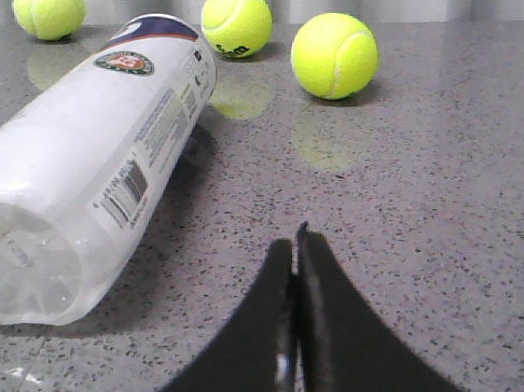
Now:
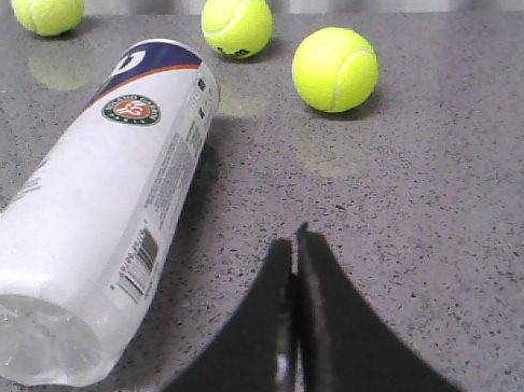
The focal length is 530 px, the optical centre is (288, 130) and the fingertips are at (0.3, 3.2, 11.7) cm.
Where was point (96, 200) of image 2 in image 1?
[83, 126]
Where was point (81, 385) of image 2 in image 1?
[59, 323]
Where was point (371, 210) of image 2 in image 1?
[372, 179]
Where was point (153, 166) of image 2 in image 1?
[144, 109]
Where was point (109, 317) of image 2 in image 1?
[91, 236]
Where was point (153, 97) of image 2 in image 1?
[147, 55]
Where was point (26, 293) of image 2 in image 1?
[1, 200]
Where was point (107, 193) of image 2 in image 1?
[95, 122]
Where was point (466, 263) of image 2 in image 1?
[473, 223]
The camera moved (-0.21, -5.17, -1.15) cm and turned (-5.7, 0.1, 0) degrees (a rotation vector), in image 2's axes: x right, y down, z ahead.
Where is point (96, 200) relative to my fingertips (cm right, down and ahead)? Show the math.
Match in image 1: (83, 126)
Lens distortion: small
Without the rotation = (83, 126) rotated by (5.7, -0.1, 0) degrees = (81, 73)
Shift in y = 73 - 200 = -127 px
Pixels from centre = 73 - 130 = -57 px
Depth = (focal length · move down - pixels from centre · move ahead) / shift = (530 · (-5.17) - (-57) · (-1.15)) / (-127) = (-2740.1 - 65.55) / (-127) = -2805.65 / (-127) = 22.1 cm
Right of the camera = (x - centre x) · depth / focal length = (96 - 288) · 22.1 / 530 = -8.0 cm
Down from the camera = (y - centre y) · depth / focal length = (200 - 130) · 22.1 / 530 = 2.9 cm
From the fingertips = (right, down, depth) - fingertips = (-8.0, 2.9, 22.1) - (0.3, 3.2, 11.7) = (-8.3, -0.3, 10.4) cm
Between the fingers? no
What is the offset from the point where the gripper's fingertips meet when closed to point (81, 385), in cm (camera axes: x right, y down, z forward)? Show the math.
Match in image 1: (59, 323)
Lens distortion: small
Without the rotation = (59, 323) rotated by (5.7, -0.1, 0) degrees = (65, 265)
Shift in y = 265 - 385 = -120 px
Pixels from centre = 265 - 130 = 135 px
Depth = (focal length · move down - pixels from centre · move ahead) / shift = (530 · (-5.17) - 135 · (-1.15)) / (-120) = (-2740.1 - (-155.25)) / (-120) = -2584.85 / (-120) = 21.5 cm
Right of the camera ≈ -8.3 cm
Down from the camera ≈ 10.2 cm
From the fingertips = (right, down, depth) - fingertips = (-8.3, 10.2, 21.5) - (0.3, 3.2, 11.7) = (-8.6, 7.0, 9.8) cm
Between the fingers? no
